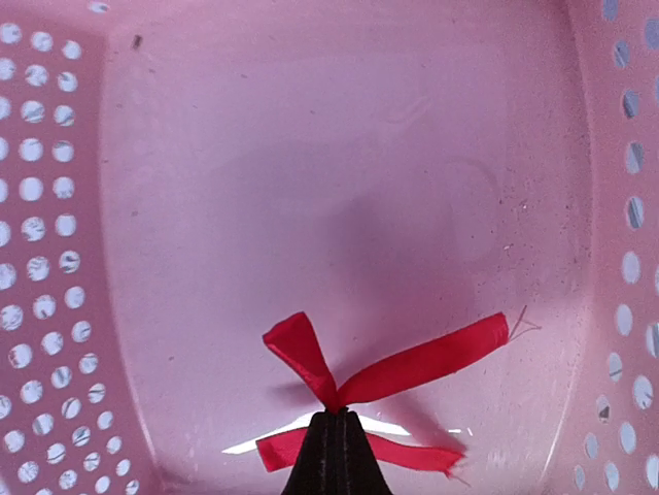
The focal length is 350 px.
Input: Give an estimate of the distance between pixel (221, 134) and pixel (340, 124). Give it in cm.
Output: 4.2
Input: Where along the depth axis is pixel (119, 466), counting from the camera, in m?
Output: 0.126
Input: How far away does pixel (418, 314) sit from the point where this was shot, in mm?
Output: 107
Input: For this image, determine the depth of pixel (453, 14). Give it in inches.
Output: 3.6
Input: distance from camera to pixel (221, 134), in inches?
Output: 4.5
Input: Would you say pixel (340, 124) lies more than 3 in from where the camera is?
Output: yep
